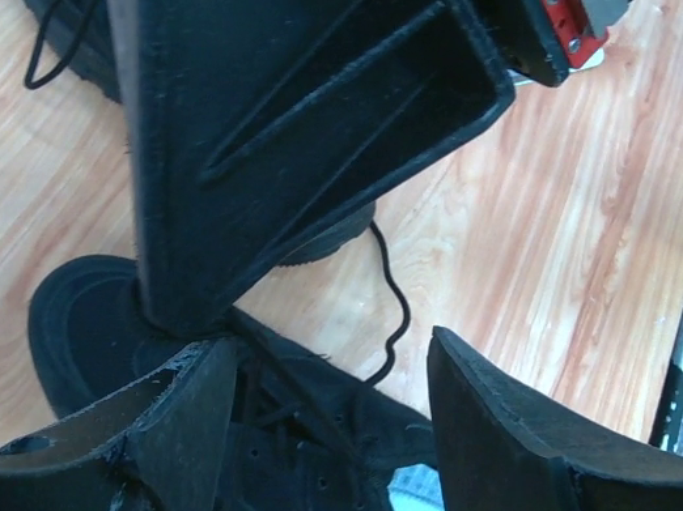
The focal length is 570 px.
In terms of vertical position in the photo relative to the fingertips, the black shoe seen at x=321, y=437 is further down.
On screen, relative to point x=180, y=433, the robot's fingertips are higher.
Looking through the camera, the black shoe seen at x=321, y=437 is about 0.212 metres away.
